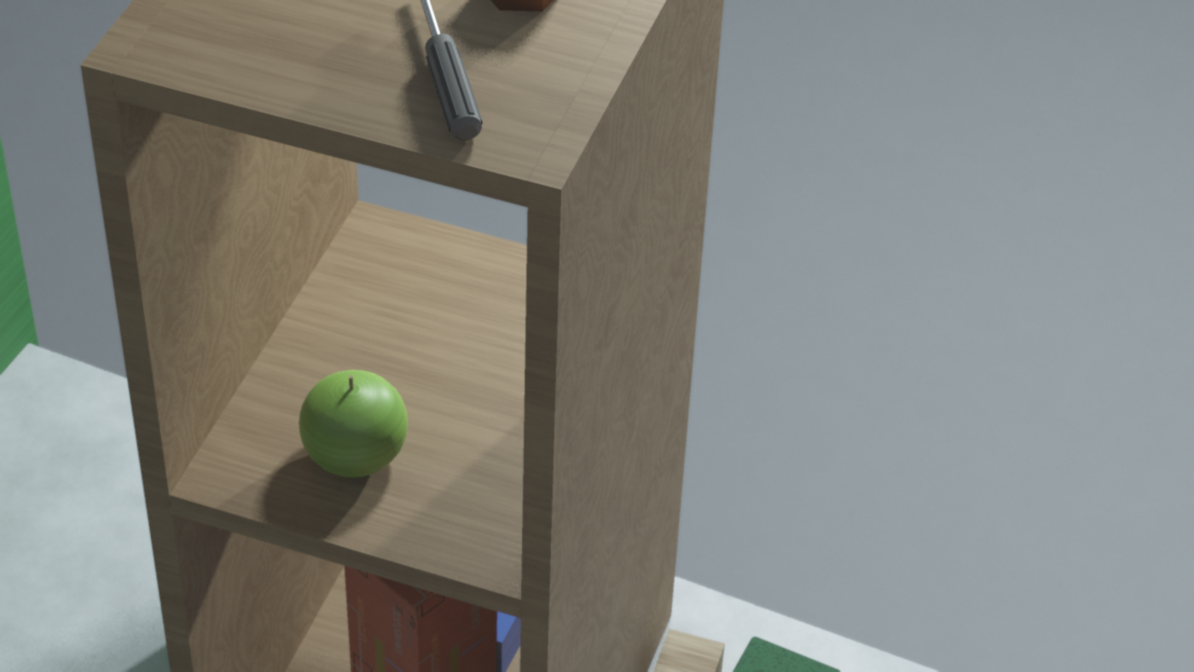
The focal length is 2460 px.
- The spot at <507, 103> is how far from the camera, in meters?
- 1.21 m, roughly.
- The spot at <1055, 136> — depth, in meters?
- 3.53 m or so.
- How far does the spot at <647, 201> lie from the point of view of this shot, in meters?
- The camera is 1.36 m from the spot at <647, 201>.
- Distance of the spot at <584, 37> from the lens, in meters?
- I'd estimate 1.25 m.
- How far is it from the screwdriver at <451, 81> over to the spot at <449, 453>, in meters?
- They're about 0.34 m apart.
